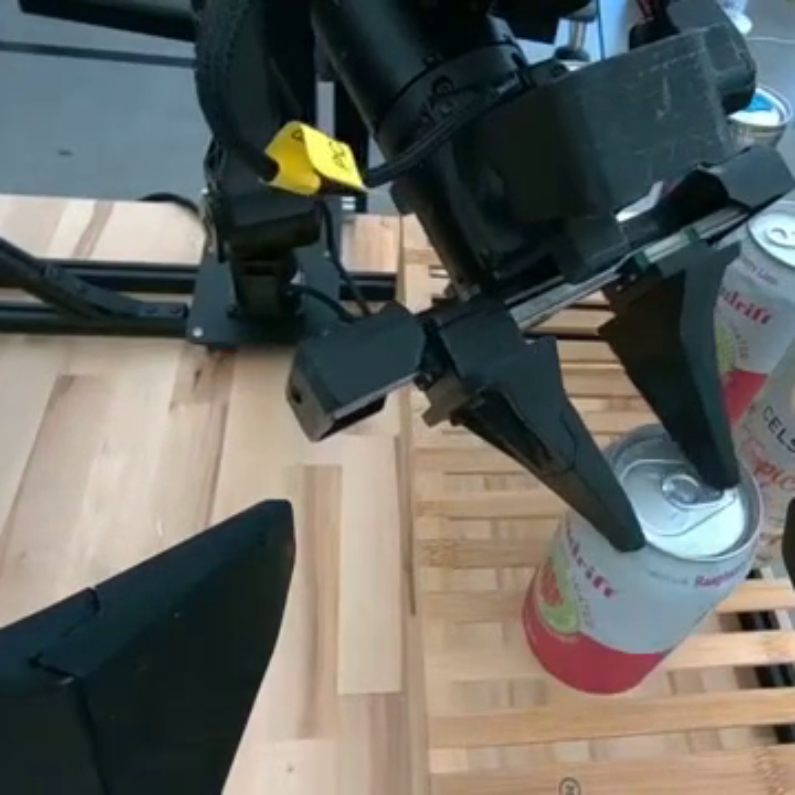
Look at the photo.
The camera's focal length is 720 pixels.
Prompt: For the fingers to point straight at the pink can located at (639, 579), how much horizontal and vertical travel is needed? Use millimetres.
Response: 40 millimeters right and 77 millimeters down

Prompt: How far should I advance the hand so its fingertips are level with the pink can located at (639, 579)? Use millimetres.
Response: Roughly 97 millimeters

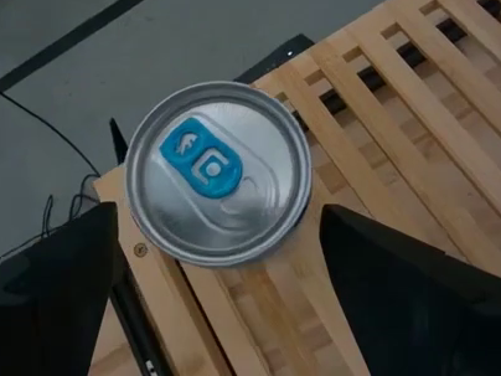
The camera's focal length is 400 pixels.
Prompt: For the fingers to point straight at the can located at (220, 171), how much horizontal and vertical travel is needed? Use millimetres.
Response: 3 millimeters left and 15 millimeters up

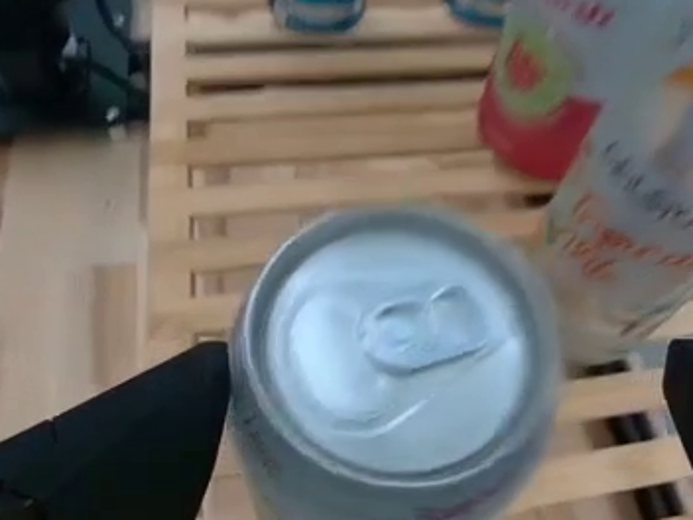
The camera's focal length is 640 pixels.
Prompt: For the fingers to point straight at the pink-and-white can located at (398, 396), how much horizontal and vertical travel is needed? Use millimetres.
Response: 10 millimeters left and 3 millimeters down

